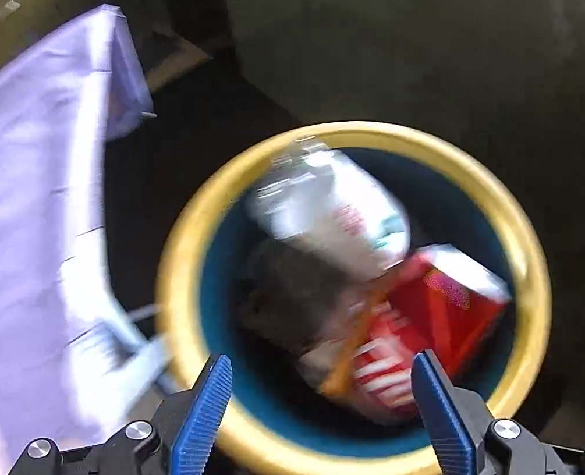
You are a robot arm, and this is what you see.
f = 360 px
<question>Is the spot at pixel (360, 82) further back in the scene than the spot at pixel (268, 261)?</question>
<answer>yes</answer>
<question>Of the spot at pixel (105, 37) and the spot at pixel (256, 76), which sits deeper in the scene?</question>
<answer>spot at pixel (256, 76)</answer>
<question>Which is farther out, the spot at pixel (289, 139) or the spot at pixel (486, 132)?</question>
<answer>spot at pixel (486, 132)</answer>
